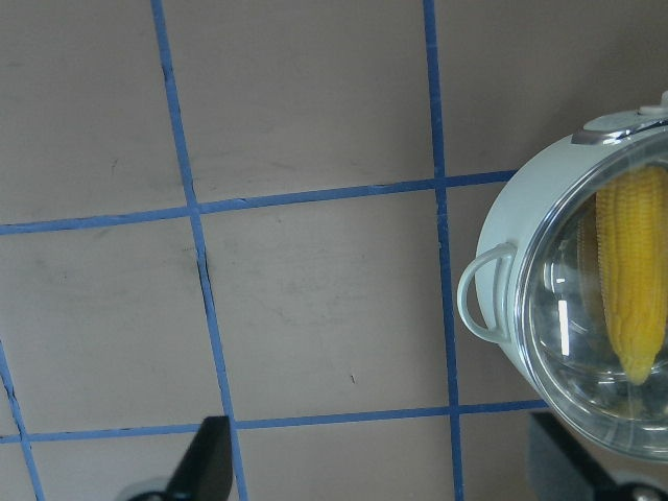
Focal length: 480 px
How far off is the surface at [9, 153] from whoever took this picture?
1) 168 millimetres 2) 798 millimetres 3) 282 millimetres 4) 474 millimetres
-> 4
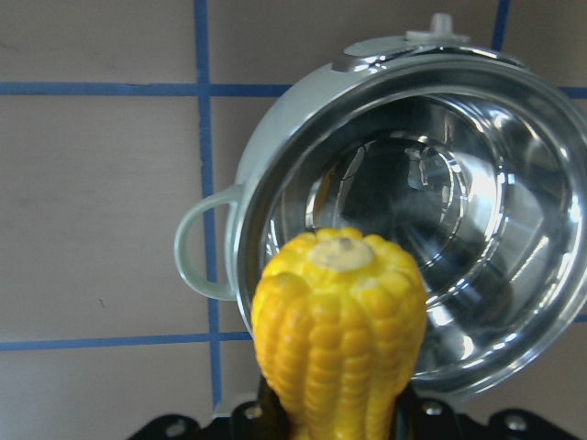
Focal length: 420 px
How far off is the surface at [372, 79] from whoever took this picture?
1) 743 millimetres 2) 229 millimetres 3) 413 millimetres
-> 2
